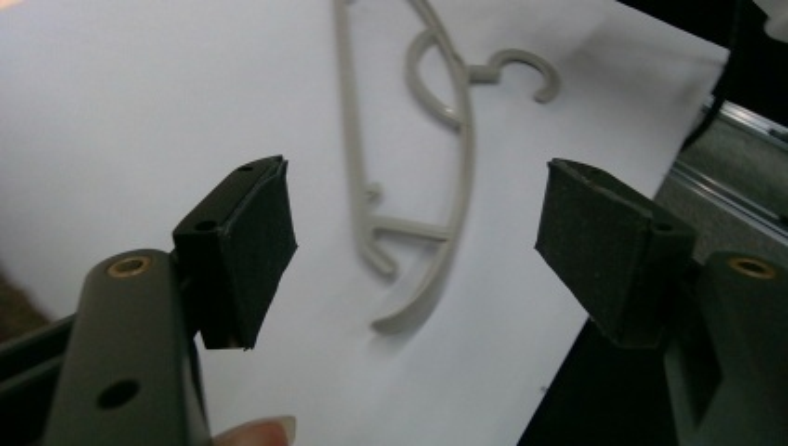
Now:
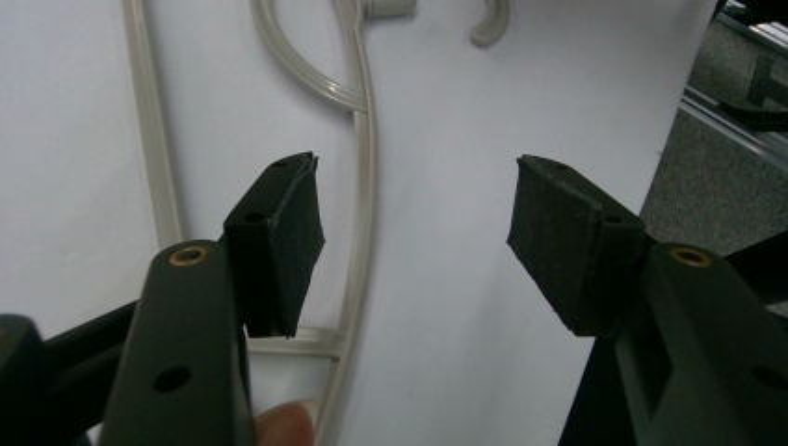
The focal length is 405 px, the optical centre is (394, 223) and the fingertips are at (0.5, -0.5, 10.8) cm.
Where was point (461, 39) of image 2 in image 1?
[527, 97]
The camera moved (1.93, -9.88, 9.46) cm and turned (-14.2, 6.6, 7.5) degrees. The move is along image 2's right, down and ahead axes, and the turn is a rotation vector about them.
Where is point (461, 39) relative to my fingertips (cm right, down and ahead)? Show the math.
In image 1: (527, 97)
Lens distortion: small
Without the rotation = (527, 97) rotated by (14.2, -6.6, -7.5) degrees = (464, -34)
Parallax in y = -34 − 39 = -73 px
Pixels from centre = -34 − 223 = -257 px
Depth = (focal length × move down − pixels from centre × move ahead) / parallax = (405 × (-9.88) − (-257) × 9.46) / (-73) = (-4001.4 − (-2431.22)) / (-73) = -1570.18 / (-73) = 21.5 cm
Right of the camera = (x − centre x) × depth / focal length = (461 − 394) × 21.5 / 405 = 3.6 cm
Down from the camera = (y − centre y) × depth / focal length = (39 − 223) × 21.5 / 405 = -9.8 cm
From the fingertips = (right, down, depth) − fingertips = (3.6, -9.8, 21.5) − (0.5, -0.5, 10.8) = (3.1, -9.3, 10.7) cm
Between the fingers? no
